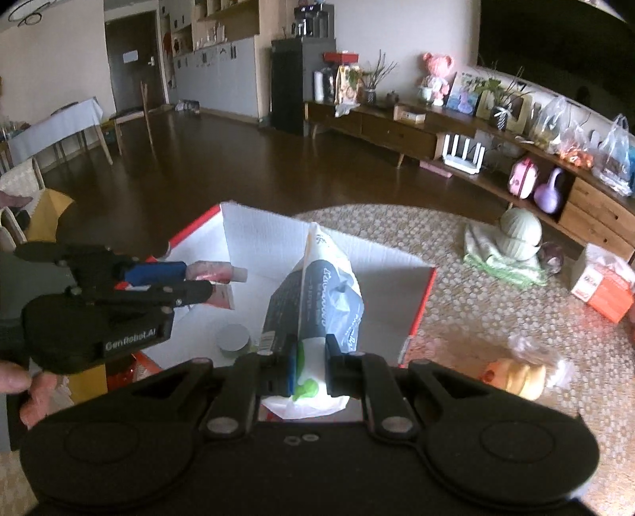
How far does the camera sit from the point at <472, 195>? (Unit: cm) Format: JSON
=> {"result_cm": 168.0}
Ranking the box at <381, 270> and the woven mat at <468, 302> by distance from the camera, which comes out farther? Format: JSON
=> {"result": "woven mat"}
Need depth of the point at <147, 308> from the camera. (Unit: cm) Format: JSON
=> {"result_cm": 13.9}
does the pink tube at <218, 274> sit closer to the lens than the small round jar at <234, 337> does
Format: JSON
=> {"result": true}
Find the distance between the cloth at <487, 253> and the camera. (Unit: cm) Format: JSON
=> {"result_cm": 44.3}
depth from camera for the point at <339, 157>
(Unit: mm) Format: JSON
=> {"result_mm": 2101}
